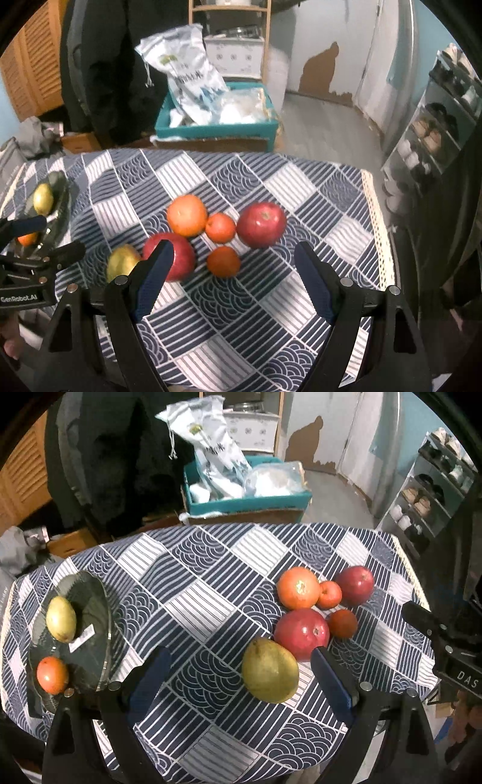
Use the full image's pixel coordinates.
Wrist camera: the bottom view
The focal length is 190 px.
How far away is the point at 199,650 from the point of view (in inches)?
8.88

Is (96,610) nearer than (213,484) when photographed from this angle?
Yes

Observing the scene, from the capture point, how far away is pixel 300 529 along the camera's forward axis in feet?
1.06

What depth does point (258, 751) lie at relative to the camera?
0.529 ft

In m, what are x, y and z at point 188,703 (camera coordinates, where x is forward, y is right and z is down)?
(0.187, -0.061, 0.129)

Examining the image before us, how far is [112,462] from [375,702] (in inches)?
23.95

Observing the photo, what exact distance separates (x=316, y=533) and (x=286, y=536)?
68 millimetres

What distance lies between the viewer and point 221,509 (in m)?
0.42

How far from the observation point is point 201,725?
17.5cm

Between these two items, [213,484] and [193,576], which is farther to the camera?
[213,484]

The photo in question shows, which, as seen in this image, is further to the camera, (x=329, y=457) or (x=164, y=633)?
(x=329, y=457)

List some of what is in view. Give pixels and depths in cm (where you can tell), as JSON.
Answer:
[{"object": "patterned tablecloth", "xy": [211, 579], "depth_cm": 28.0}, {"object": "glass plate", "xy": [99, 603]}, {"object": "small orange fruit", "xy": [52, 674]}, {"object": "large red apple", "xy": [301, 633], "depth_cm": 19.8}, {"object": "teal box", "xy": [250, 504], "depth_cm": 42.7}, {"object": "yellow-green mango", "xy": [61, 619]}]

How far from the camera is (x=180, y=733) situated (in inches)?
6.45

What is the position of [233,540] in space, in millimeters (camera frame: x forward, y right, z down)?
(306, -10, -93)

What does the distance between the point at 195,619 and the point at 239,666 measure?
0.280ft

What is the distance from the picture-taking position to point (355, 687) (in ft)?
0.21

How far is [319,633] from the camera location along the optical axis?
201 mm

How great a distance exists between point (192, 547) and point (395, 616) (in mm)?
416
